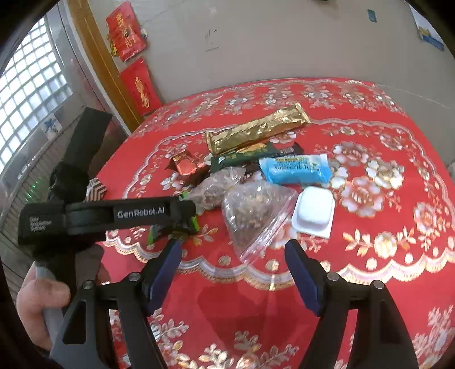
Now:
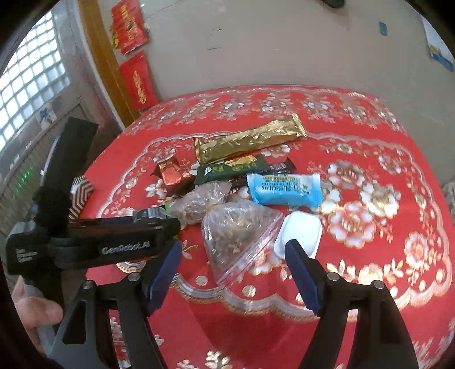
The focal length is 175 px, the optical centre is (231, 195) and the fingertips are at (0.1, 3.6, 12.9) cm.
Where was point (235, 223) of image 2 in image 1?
[254, 200]
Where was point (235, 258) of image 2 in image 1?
[255, 234]
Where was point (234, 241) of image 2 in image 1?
[254, 217]
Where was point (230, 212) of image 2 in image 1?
[249, 189]
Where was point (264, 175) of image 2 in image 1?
[275, 158]
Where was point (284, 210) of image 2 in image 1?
[297, 188]
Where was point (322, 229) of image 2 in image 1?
[335, 202]
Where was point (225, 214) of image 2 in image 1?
[245, 192]
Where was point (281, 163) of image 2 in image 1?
[290, 147]
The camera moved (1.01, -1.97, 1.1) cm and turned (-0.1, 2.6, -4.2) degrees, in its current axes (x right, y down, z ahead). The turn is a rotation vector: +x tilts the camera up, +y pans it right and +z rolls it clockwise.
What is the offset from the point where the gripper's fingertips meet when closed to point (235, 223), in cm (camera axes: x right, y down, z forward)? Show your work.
In image 1: (254, 200)
Lens distortion: small
Without the rotation = (254, 200) rotated by (0.1, -2.6, 4.2) degrees = (246, 201)
Shift in y = 201 - 223 = -22 px
Pixels from centre = 201 - 195 = 6 px
Depth = (focal length × move down - pixels from centre × move ahead) / shift = (175 × (-1.97) - 6 × 1.1) / (-22) = (-344.75 - 6.6) / (-22) = -351.35 / (-22) = 16.0 cm
Right of the camera ≈ 0.3 cm
Down from the camera ≈ 2.7 cm
Offset = (right, down, depth) - fingertips = (0.3, 2.7, 16.0) - (0.1, 3.6, 12.9) = (0.2, -0.9, 3.1) cm
Between the fingers? no
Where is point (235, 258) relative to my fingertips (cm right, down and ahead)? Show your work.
In image 1: (255, 234)
Lens distortion: too large to triangulate
Depth by eye ≈ 15.0 cm
Right of the camera ≈ 0.3 cm
Down from the camera ≈ 5.7 cm
Offset = (right, down, depth) - fingertips = (0.3, 5.7, 15.0) - (0.1, 3.6, 12.9) = (0.2, 2.1, 2.1) cm
Between the fingers? no
